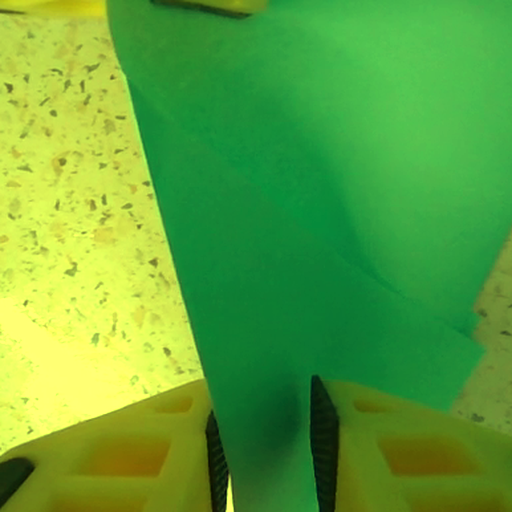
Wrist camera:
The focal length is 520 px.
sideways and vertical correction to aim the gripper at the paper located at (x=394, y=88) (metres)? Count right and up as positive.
(0.026, 0.047)
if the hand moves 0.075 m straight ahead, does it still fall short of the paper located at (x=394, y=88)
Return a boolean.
False
